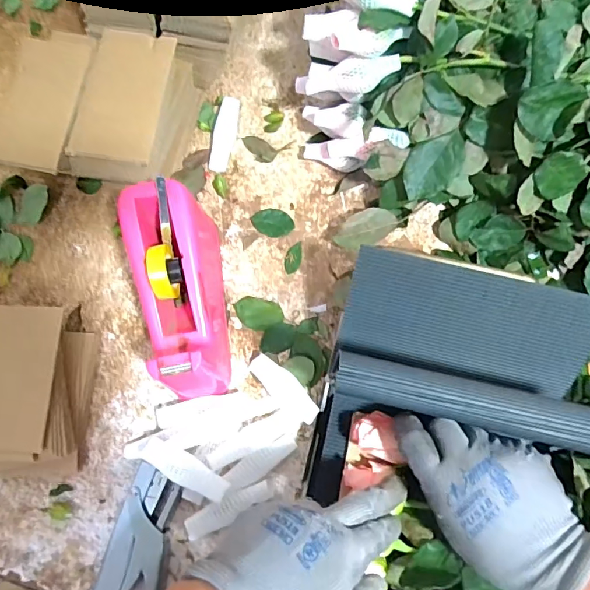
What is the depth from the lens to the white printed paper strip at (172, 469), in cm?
45.8
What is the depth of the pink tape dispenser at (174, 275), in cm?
46.3
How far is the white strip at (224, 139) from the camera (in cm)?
55.2
